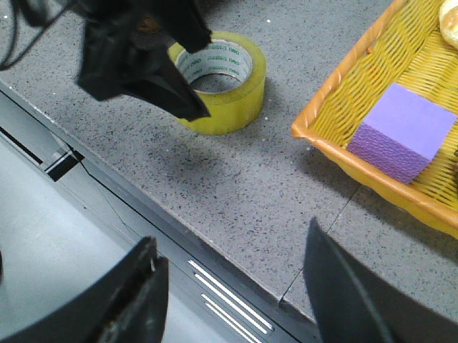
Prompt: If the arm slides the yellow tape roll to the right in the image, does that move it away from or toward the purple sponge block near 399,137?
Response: toward

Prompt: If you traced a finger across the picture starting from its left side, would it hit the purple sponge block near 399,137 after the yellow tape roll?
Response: yes

